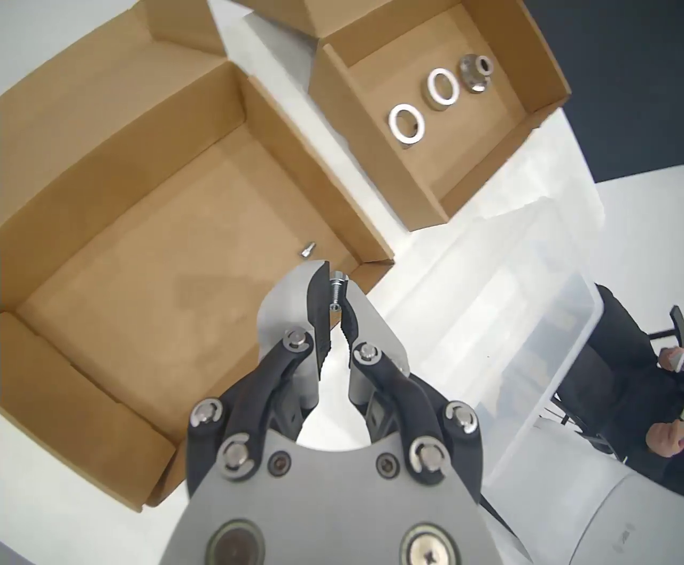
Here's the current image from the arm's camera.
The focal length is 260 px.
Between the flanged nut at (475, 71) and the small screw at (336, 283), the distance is 412 millimetres.
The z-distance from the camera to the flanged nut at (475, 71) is 336 millimetres.
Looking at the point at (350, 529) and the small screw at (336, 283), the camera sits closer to the point at (350, 529).
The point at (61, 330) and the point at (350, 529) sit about 315 millimetres from each other.
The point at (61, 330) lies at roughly 225 millimetres from the camera.
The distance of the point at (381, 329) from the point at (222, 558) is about 81 millimetres.
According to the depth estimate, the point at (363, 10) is 236 millimetres from the camera.
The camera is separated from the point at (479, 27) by 355 millimetres.
